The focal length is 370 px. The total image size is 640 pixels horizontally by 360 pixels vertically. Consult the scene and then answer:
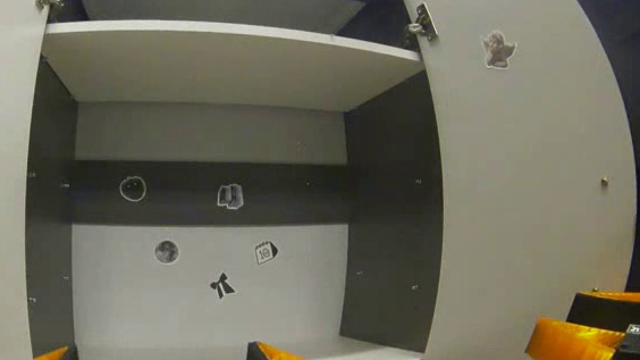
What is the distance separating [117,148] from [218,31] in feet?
0.950

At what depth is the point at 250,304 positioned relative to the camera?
1.846 feet

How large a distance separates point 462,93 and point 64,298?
1.889ft

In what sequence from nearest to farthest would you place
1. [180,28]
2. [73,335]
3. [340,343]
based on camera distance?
[180,28], [73,335], [340,343]

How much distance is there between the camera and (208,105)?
21.16 inches

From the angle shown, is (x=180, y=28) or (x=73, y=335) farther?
(x=73, y=335)

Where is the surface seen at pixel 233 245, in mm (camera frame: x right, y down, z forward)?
(-134, 118, 551)

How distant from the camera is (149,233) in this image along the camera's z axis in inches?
19.55

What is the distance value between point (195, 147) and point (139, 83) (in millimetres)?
149

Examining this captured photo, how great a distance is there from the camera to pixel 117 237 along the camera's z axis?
0.475 m

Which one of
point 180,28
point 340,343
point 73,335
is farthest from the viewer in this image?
point 340,343

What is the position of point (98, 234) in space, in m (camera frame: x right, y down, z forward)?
(-0.327, 0.095, 0.462)

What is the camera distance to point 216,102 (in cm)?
53.3

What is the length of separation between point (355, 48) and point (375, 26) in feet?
0.531

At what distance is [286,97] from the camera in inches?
20.82

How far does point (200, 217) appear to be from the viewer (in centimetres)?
53.0

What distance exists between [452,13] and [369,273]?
42.2cm

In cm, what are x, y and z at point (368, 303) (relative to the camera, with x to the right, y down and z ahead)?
(8.9, 21.4, 54.6)

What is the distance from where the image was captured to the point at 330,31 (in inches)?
23.16

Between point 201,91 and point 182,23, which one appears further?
point 201,91

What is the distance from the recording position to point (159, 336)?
0.498 meters

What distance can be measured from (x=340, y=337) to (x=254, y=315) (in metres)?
0.166
